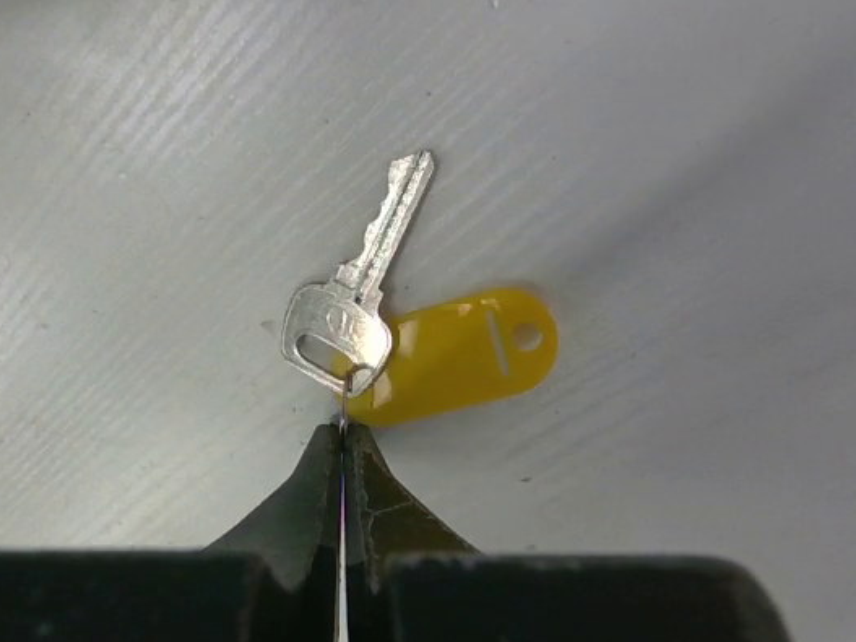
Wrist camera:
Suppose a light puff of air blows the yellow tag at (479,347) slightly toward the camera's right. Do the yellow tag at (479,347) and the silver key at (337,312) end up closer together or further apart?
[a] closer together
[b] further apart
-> b
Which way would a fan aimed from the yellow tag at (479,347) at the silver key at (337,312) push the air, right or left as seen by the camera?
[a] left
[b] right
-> a
